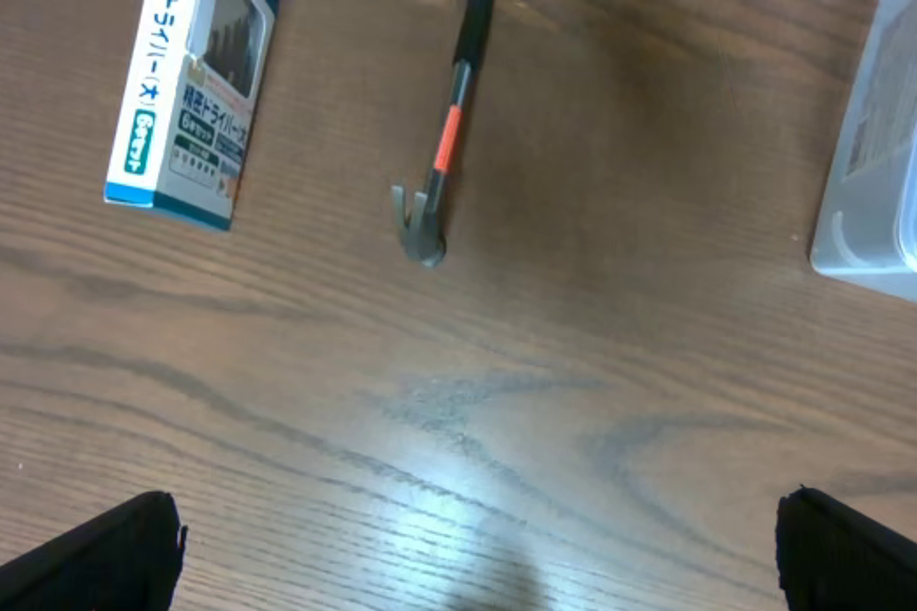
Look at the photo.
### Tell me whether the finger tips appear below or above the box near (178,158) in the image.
Below.

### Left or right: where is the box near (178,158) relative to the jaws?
Left.

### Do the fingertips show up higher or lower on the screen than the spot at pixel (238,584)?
Higher.

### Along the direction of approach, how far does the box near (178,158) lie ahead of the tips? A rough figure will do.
18 cm.

